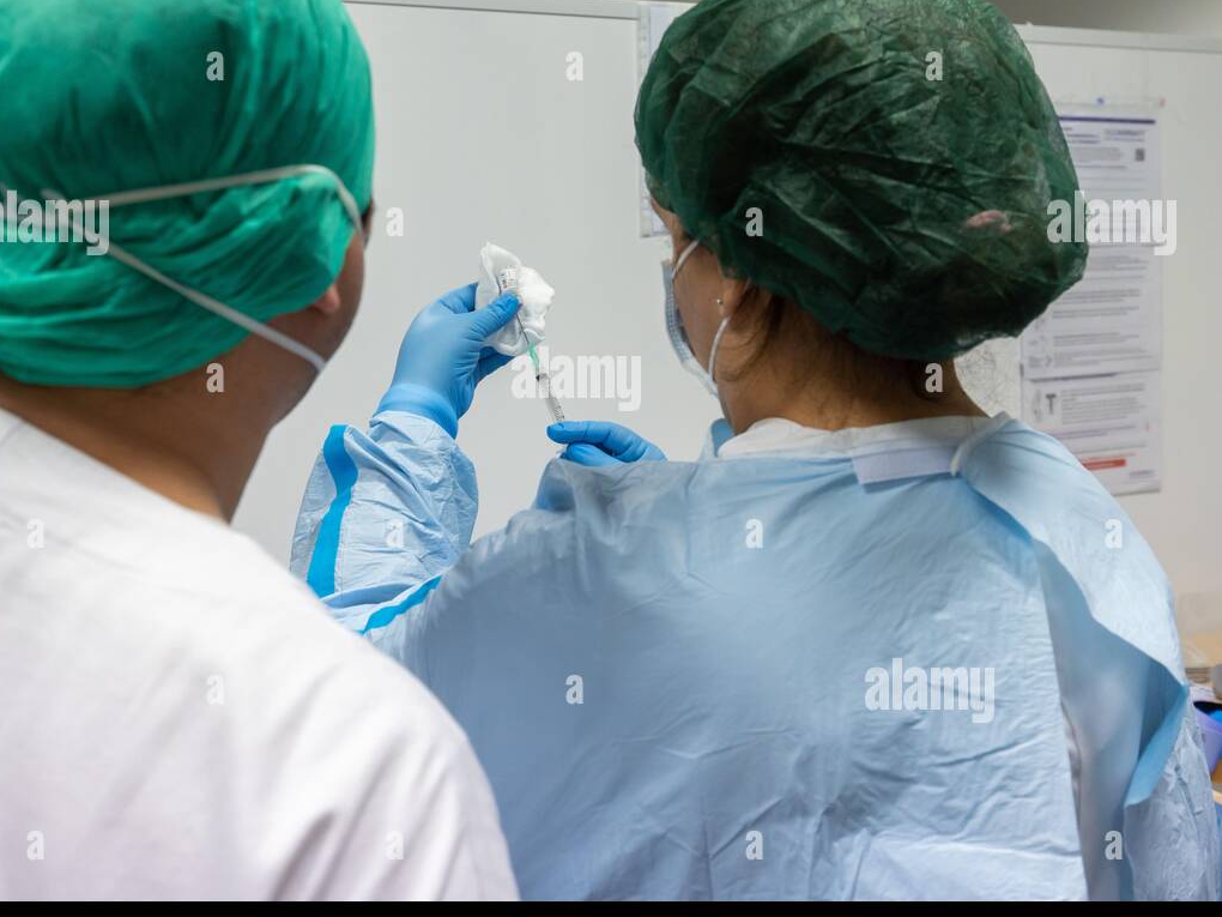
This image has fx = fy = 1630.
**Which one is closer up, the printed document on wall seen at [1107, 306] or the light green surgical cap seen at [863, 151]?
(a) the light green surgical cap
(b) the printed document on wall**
a

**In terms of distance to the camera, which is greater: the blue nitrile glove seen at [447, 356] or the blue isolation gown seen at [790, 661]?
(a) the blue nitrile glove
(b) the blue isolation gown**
a

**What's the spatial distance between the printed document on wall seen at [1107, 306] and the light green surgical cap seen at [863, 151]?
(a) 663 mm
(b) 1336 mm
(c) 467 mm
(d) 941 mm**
d

